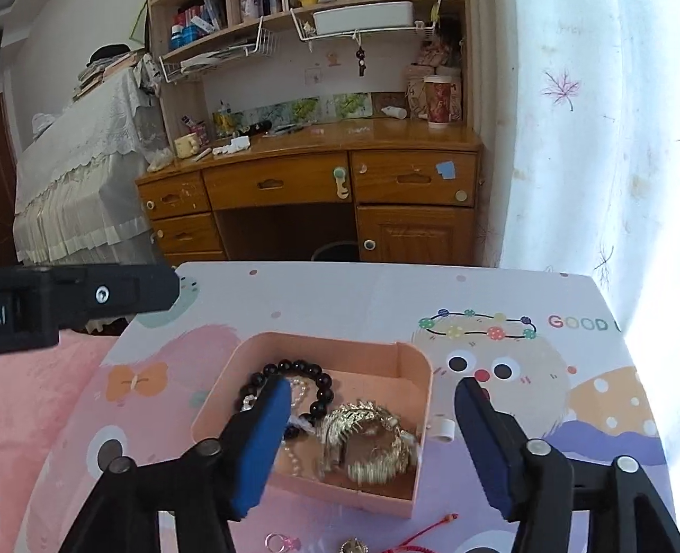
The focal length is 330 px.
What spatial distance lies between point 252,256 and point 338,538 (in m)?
1.187

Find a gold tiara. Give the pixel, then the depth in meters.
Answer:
(366, 442), 0.219 meters

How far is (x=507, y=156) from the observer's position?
501mm

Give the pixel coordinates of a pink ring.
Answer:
[279,543]

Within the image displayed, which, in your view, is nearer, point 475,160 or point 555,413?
point 555,413

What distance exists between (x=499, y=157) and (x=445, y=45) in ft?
2.249

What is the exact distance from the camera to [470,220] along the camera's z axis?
0.853 metres

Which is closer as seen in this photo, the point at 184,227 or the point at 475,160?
the point at 475,160

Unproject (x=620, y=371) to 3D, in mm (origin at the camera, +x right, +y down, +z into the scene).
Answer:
(292, 94, 233)

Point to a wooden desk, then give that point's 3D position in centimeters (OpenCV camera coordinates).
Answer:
(305, 177), at (-10.1, -28.2, 89.9)

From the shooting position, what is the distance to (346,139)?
0.860 m

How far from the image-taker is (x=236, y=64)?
1.145 m

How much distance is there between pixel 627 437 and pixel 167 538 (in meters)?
0.415

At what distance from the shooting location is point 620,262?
0.915ft

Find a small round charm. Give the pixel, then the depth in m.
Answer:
[353, 550], 0.165 m

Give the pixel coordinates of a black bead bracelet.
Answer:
[300, 366]

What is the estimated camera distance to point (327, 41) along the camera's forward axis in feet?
3.589

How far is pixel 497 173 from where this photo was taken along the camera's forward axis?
599 mm

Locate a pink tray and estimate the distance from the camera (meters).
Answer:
(401, 355), 0.269 meters

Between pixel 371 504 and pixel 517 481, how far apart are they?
15.6 cm

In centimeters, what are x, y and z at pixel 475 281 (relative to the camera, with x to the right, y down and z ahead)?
(17.1, 0.5, 38.8)

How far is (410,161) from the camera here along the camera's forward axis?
0.800 metres

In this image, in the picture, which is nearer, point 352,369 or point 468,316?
point 352,369
